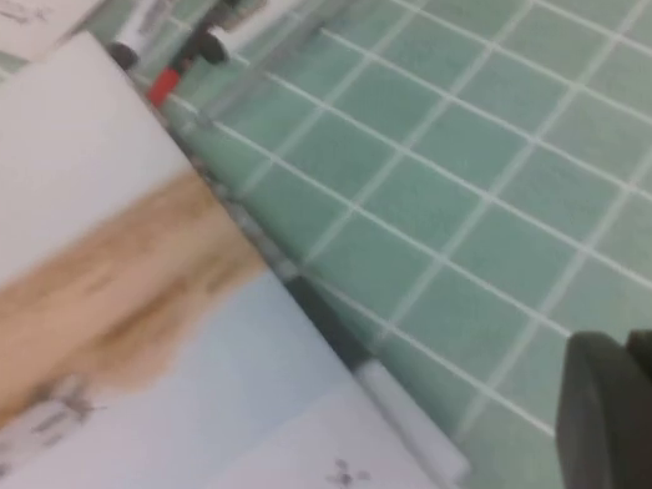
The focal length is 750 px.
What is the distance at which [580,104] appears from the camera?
0.38 m

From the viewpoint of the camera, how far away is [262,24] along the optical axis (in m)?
0.40

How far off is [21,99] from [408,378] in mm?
230

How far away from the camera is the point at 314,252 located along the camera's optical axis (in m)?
0.34

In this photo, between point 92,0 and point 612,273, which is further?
point 92,0

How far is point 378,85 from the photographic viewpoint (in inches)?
15.31

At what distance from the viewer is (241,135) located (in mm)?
378

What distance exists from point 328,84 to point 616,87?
0.14m

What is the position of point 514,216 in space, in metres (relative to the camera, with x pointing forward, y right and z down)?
(0.344, 0.086, -0.013)

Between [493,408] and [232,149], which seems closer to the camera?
[493,408]

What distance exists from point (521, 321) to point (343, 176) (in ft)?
0.35

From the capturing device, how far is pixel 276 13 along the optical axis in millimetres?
404

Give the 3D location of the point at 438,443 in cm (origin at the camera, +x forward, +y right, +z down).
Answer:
(28.9, 4.3, 7.6)

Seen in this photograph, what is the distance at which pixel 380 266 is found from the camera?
0.34 meters

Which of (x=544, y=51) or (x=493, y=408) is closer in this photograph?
(x=493, y=408)

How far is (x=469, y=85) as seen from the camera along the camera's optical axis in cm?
38.6

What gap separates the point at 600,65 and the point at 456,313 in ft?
0.53

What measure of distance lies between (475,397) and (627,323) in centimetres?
7.2

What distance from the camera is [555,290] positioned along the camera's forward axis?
0.32 meters

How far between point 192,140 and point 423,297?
14.0 cm

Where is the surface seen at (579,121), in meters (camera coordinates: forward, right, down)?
(0.370, 0.123, -0.060)
